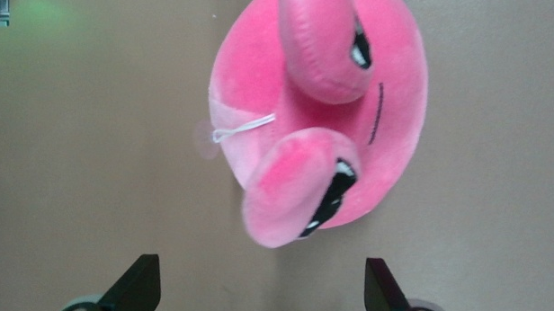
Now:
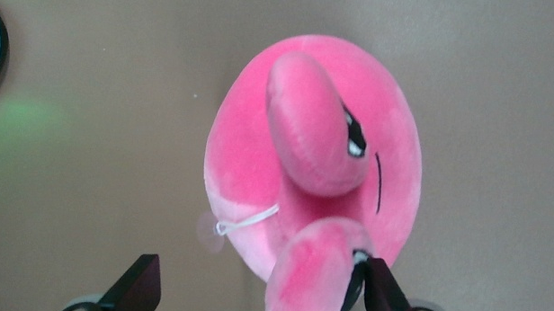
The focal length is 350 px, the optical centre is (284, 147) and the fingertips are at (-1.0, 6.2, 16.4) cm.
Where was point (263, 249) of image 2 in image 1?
[253, 158]
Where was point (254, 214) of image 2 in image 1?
[251, 120]
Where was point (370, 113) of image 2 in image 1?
[382, 43]
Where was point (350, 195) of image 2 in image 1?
[346, 115]
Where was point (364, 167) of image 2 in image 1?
[364, 80]
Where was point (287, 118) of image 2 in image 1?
[296, 4]
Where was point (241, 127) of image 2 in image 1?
[253, 36]
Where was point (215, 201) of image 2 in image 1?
[215, 109]
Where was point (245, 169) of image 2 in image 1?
[249, 76]
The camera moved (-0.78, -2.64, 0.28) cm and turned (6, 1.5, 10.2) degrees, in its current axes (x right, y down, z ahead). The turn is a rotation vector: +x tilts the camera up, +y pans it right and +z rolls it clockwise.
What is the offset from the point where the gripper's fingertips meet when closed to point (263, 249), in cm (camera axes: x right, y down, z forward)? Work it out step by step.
In image 1: (253, 158)
Lens distortion: small
With the camera's turn undone = (253, 158) rotated by (-6, -1.5, -10.2) degrees = (249, 201)
Parallax in y = 201 - 249 = -48 px
Pixels from centre = 201 - 147 = 54 px
Depth = (focal length × move down - pixels from centre × move ahead) / parallax = (350 × (-2.64) - 54 × 0.28) / (-48) = (-924 - 15.12) / (-48) = -939.12 / (-48) = 19.6 cm
Right of the camera = (x - centre x) × depth / focal length = (263 - 284) × 19.6 / 350 = -1.2 cm
Down from the camera = (y - centre y) × depth / focal length = (249 - 147) × 19.6 / 350 = 5.7 cm
From the fingertips = (right, down, depth) - fingertips = (-1.2, 5.7, 19.6) - (-1.0, 6.2, 16.4) = (-0.2, -0.5, 3.2) cm
Between the fingers? no
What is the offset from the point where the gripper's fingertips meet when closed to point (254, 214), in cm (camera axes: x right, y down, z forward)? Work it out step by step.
In image 1: (251, 120)
Lens distortion: small
With the camera's turn undone = (251, 120) rotated by (-6, -1.5, -10.2) degrees = (241, 164)
Parallax in y = 164 - 214 = -50 px
Pixels from centre = 164 - 147 = 17 px
Depth = (focal length × move down - pixels from centre × move ahead) / parallax = (350 × (-2.64) - 17 × 0.28) / (-50) = (-924 - 4.76) / (-50) = -928.76 / (-50) = 18.6 cm
Right of the camera = (x - centre x) × depth / focal length = (254 - 284) × 18.6 / 350 = -1.6 cm
Down from the camera = (y - centre y) × depth / focal length = (214 - 147) × 18.6 / 350 = 3.6 cm
From the fingertips = (right, down, depth) - fingertips = (-1.6, 3.6, 18.6) - (-1.0, 6.2, 16.4) = (-0.6, -2.6, 2.2) cm
Between the fingers? no
